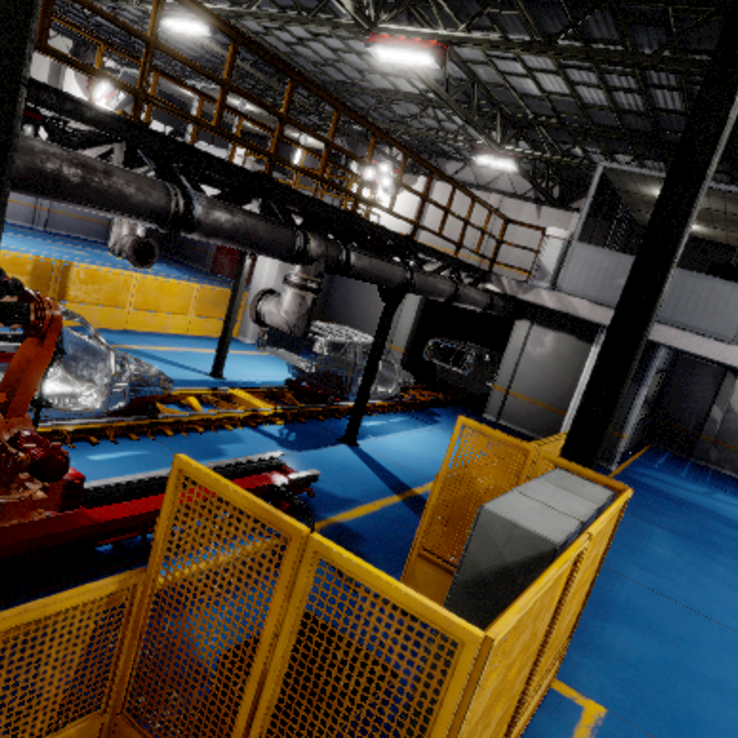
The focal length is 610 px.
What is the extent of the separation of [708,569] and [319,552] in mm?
11009

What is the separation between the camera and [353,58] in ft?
63.3

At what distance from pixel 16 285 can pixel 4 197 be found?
16.8 feet

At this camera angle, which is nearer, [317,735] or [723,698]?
[317,735]

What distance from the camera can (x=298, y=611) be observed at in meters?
3.05

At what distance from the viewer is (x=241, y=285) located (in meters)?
13.9

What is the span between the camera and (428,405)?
59.2 feet

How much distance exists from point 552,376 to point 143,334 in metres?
11.5

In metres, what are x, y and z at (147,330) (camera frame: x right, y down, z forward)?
(-5.85, -0.96, 16.80)

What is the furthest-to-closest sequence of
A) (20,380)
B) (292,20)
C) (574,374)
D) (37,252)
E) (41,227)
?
(41,227) > (37,252) > (574,374) > (292,20) > (20,380)

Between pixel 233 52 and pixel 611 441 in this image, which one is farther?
pixel 611 441

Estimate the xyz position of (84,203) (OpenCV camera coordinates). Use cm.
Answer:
(-255, -148, 580)

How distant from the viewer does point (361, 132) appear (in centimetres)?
3033

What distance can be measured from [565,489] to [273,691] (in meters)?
3.23

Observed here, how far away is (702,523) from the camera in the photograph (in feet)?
46.9

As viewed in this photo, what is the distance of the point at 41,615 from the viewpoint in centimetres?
311

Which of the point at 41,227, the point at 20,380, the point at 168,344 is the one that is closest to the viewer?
the point at 20,380

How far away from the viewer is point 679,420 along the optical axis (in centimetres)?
2335

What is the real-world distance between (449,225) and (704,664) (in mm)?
23795

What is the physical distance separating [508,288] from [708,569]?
7.46 metres

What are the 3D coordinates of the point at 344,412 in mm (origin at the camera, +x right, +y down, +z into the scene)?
(-533, 1058, 14183)

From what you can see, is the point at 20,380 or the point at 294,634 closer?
the point at 294,634

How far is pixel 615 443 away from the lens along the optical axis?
1702cm
